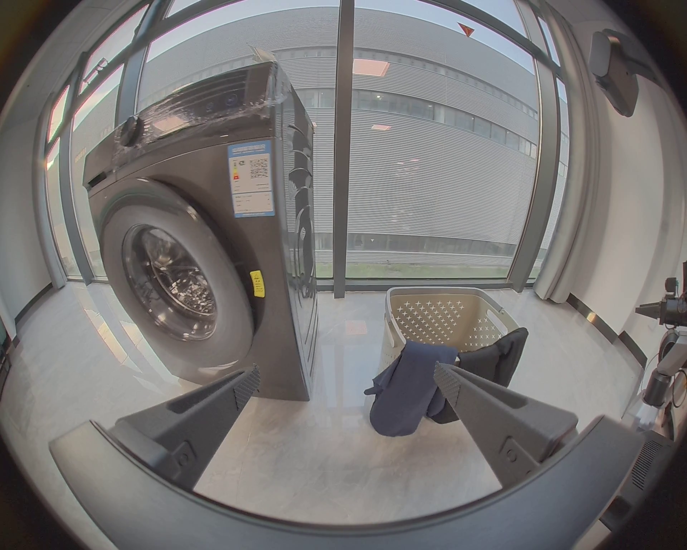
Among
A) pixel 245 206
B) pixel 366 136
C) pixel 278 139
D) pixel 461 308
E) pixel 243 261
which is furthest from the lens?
pixel 366 136

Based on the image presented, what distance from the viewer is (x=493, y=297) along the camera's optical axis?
1138 mm

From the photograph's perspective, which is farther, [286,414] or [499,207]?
[499,207]

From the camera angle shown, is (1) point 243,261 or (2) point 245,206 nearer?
(2) point 245,206

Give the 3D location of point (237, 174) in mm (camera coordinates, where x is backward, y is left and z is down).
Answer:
(-229, 155, -147)

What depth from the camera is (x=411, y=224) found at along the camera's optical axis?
1087 mm

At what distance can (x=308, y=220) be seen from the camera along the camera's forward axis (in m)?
0.517

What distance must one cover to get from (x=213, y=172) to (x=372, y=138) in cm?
91.7

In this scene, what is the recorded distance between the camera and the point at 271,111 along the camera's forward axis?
0.620ft

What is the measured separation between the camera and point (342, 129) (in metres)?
0.694

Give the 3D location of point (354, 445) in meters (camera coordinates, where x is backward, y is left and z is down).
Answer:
(-0.431, -0.032, 0.508)

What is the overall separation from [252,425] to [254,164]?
0.704 metres

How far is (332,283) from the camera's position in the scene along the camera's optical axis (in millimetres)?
1173

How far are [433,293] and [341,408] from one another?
0.492 meters

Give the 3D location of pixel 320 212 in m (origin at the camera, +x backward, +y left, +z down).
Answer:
(-0.995, 0.125, -0.342)

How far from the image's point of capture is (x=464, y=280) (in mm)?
1265

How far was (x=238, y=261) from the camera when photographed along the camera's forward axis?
291 millimetres

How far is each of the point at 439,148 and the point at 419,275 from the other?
2.733 ft

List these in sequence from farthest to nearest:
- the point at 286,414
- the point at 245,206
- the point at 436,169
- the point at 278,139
the point at 436,169, the point at 286,414, the point at 245,206, the point at 278,139

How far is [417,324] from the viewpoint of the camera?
63.2cm

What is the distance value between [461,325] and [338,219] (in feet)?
2.349

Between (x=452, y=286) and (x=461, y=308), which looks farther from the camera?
(x=452, y=286)

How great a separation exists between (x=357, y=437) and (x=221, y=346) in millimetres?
470
